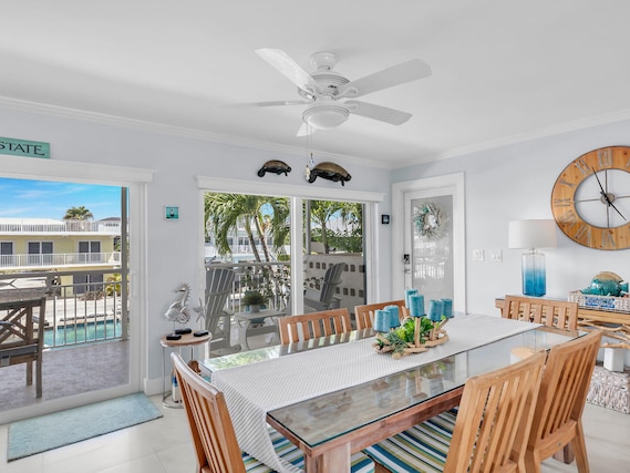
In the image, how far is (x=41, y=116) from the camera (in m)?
2.89

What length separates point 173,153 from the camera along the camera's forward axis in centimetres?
344

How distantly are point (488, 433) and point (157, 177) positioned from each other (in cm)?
306

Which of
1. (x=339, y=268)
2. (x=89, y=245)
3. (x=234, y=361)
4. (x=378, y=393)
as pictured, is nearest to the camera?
(x=378, y=393)

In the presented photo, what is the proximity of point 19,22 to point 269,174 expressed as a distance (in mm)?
2392

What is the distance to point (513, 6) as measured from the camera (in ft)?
5.46

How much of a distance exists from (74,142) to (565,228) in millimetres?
4111

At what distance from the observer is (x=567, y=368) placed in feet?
5.04

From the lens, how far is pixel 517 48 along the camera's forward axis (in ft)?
6.66

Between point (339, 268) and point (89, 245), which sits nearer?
point (89, 245)

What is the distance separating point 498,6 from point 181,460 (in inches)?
114

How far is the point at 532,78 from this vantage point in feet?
7.87

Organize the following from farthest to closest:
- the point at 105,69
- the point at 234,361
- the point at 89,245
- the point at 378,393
1. the point at 89,245
2. the point at 105,69
3. the point at 234,361
4. the point at 378,393

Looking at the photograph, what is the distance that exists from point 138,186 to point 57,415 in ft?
6.07

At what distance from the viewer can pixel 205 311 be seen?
12.2 ft

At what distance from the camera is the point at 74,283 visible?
11.2 ft

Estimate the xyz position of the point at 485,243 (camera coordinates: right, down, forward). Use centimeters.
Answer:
(178, 7, 400)

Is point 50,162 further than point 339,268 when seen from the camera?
No

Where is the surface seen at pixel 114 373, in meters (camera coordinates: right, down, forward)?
(-1.77, 1.22, 3.50)

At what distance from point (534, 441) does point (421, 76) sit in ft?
5.25

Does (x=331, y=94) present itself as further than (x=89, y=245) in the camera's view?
No

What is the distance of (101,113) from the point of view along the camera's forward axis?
9.98 ft

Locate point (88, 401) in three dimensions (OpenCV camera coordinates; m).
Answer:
(-1.80, 1.31, 3.15)
